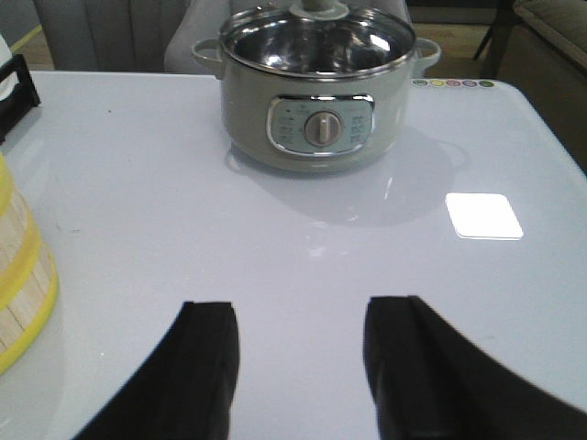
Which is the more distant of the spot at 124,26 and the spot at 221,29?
the spot at 124,26
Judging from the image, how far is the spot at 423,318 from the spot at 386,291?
around 342 mm
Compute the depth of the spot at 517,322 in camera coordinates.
around 414 mm
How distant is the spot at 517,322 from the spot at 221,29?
around 462 mm
